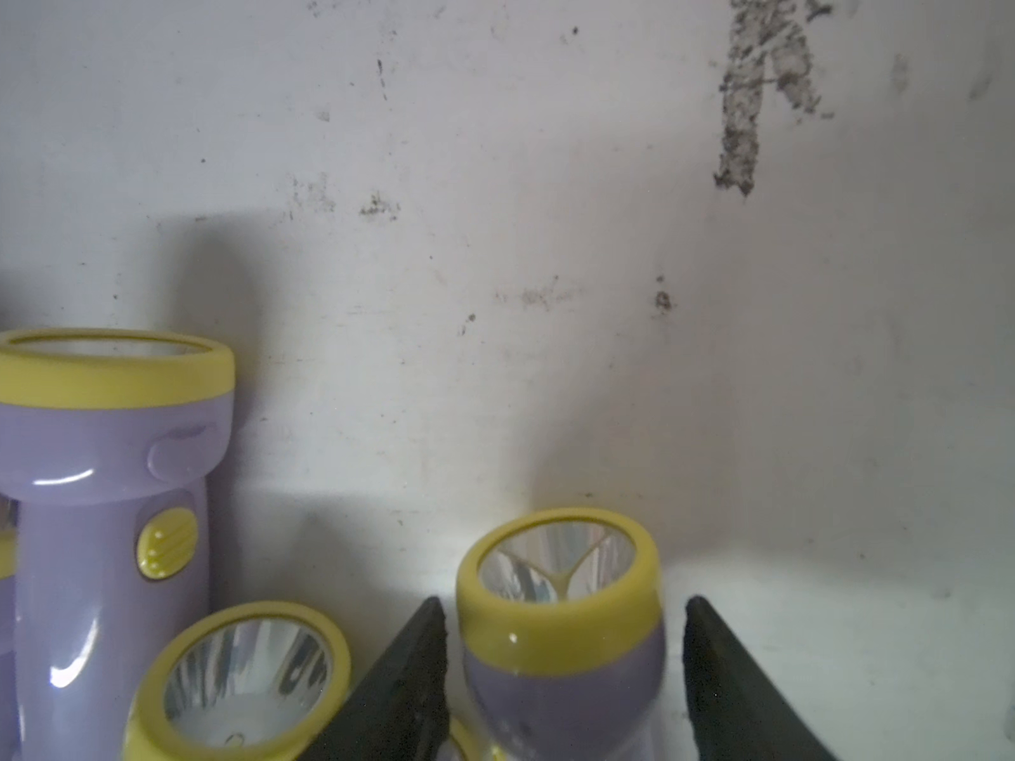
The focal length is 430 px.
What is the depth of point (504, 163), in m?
0.116
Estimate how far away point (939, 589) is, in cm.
10.9
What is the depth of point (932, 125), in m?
0.102
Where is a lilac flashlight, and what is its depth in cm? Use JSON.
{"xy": [564, 688], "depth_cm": 7.7}
